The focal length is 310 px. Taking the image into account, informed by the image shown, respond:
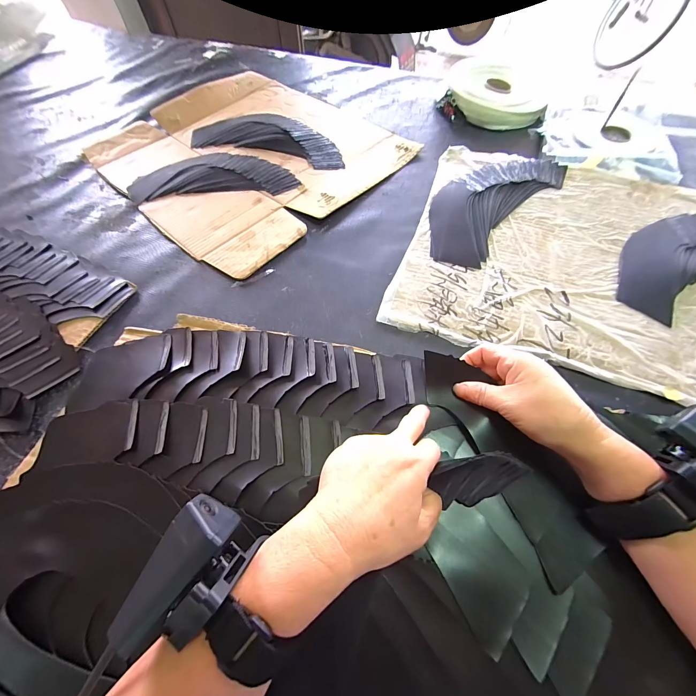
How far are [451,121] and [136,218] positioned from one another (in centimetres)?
56.2

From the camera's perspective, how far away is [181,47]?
2.526 ft

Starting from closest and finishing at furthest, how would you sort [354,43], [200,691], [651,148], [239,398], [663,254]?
[200,691] → [239,398] → [663,254] → [651,148] → [354,43]

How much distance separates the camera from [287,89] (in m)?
0.649

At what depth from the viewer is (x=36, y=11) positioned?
804mm

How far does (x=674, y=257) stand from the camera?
374mm

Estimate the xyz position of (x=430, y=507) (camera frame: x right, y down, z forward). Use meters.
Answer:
(0.056, 0.108, 0.208)

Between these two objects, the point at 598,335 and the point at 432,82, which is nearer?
the point at 598,335

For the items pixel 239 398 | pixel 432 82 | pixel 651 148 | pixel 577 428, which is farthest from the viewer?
pixel 432 82

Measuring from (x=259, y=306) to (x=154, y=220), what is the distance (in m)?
0.244

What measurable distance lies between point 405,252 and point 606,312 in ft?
0.793

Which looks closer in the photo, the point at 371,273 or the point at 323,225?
the point at 371,273

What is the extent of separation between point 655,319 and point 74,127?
1.004 metres

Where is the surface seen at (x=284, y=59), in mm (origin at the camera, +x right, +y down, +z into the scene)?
(-147, -667, 712)

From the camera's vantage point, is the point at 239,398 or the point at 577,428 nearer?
the point at 577,428

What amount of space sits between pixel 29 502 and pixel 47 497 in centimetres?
1.5

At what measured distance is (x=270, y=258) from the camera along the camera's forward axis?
0.406 m

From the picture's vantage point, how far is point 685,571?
0.618 feet

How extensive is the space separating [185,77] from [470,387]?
91.0 cm

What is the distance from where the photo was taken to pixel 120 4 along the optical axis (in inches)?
64.39

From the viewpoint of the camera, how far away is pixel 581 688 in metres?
0.189

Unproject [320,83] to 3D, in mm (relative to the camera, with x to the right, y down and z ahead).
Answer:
(-58, -565, 658)

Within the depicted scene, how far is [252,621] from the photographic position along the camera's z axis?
15.4cm
